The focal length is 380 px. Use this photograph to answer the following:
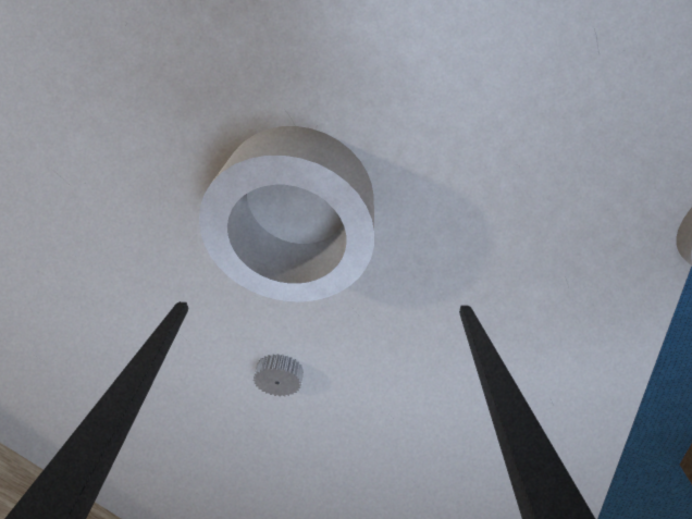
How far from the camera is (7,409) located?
0.49m

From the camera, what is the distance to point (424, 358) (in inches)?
15.04

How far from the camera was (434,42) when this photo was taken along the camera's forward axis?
212 mm

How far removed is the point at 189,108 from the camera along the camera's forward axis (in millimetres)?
241

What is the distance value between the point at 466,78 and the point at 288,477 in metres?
0.58

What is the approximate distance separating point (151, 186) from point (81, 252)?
0.340ft

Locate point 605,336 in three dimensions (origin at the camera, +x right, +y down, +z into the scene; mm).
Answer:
(240, 71, 349)

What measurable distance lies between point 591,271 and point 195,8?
331 mm

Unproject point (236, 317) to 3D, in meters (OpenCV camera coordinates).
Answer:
(-0.104, 0.055, 0.359)

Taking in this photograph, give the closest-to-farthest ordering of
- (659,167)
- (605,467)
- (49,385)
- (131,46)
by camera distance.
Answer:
(131,46)
(659,167)
(49,385)
(605,467)

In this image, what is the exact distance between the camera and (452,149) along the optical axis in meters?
0.25

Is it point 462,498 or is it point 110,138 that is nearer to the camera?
point 110,138

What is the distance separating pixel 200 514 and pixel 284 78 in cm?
76.2

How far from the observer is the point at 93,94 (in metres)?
0.24

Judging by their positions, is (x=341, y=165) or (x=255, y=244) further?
(x=255, y=244)

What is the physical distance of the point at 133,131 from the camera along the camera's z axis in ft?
0.83

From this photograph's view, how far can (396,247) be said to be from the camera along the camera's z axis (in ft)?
0.98

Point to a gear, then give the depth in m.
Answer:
(279, 374), 0.382 m
